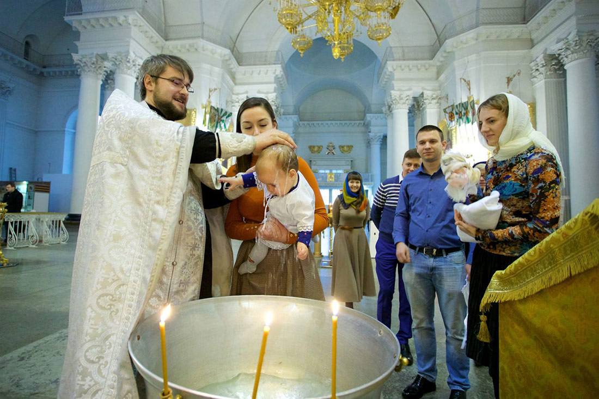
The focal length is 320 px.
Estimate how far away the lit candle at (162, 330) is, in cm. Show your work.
Edges: (164, 307), (165, 398)
Real size ~ 17.7 cm
Size in the image = sqrt((165 - 164)**2 + (398 - 307)**2) = 91 px
Distance from the camera = focal length * real size / size in the image = 320 * 17.7 / 91 = 62.2 cm
